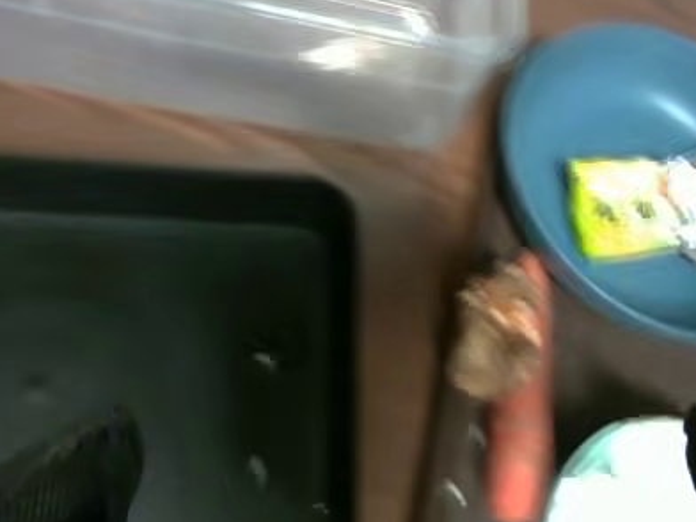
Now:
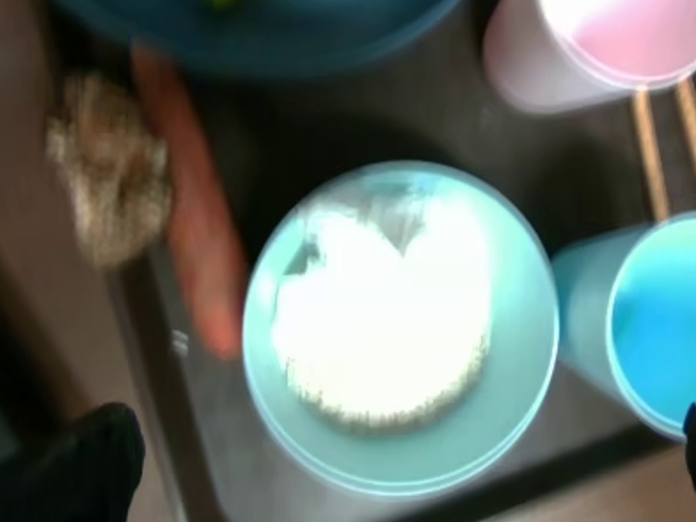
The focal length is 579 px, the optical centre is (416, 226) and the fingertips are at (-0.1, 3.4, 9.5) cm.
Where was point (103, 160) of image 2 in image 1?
[500, 323]
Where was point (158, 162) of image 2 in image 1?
[535, 340]
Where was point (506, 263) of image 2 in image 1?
out of view
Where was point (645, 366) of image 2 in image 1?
out of view
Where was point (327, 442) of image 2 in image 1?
out of view
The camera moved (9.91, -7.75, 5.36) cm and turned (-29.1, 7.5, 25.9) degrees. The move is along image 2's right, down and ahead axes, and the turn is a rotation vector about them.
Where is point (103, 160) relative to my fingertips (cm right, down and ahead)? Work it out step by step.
Match in image 1: (500, 323)
Lens distortion: small
With the camera's turn undone = (500, 323) rotated by (29.1, -7.5, -25.9) degrees = (394, -2)
Parallax in x = 394 - 103 = 291 px
Pixels from centre = 394 - 416 = -22 px
Depth = (focal length * move right - pixels from centre * move ahead) / parallax = (579 * 9.91 - (-22) * 5.36) / 291 = (5737.89 - (-117.92)) / 291 = 5855.81 / 291 = 20.1 cm
Right of the camera = (x - centre x) * depth / focal length = (103 - 416) * 20.1 / 579 = -10.9 cm
Down from the camera = (y - centre y) * depth / focal length = (160 - 226) * 20.1 / 579 = -2.3 cm
Offset = (right, down, depth) - fingertips = (-10.9, -2.3, 20.1) - (-0.1, 3.4, 9.5) = (-10.8, -5.7, 10.6) cm
Between the fingers? no
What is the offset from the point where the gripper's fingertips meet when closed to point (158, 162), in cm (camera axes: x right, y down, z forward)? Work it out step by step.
Match in image 1: (535, 340)
Lens distortion: small
With the camera's turn undone = (535, 340) rotated by (29.1, -7.5, -25.9) degrees = (433, -1)
Parallax in x = 433 - 158 = 275 px
Pixels from centre = 433 - 416 = 17 px
Depth = (focal length * move right - pixels from centre * move ahead) / parallax = (579 * 9.91 - 17 * 5.36) / 275 = (5737.89 - 91.12) / 275 = 5646.77 / 275 = 20.5 cm
Right of the camera = (x - centre x) * depth / focal length = (158 - 416) * 20.5 / 579 = -9.1 cm
Down from the camera = (y - centre y) * depth / focal length = (162 - 226) * 20.5 / 579 = -2.3 cm
Offset = (right, down, depth) - fingertips = (-9.1, -2.3, 20.5) - (-0.1, 3.4, 9.5) = (-9.0, -5.7, 11.0) cm
Between the fingers? no
